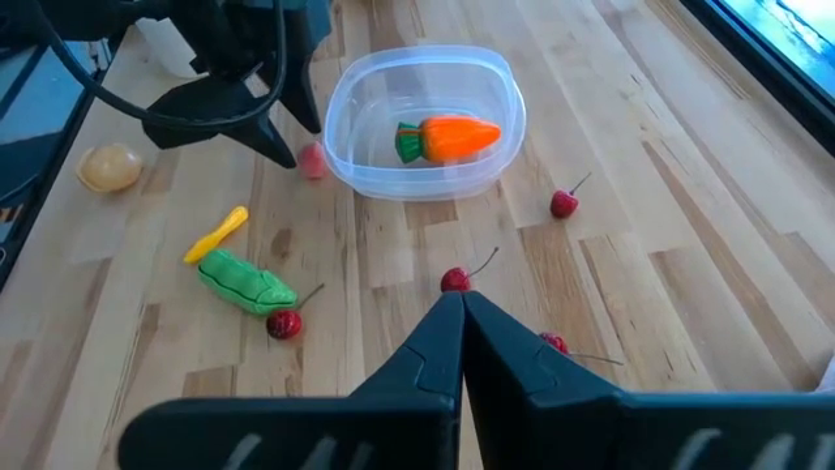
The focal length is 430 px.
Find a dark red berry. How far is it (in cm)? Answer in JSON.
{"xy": [283, 324], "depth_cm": 31.2}
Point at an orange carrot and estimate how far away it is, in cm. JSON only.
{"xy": [450, 136], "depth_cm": 37.8}
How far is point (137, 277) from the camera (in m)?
0.368
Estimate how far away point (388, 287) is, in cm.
33.6
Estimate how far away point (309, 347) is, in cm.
31.6
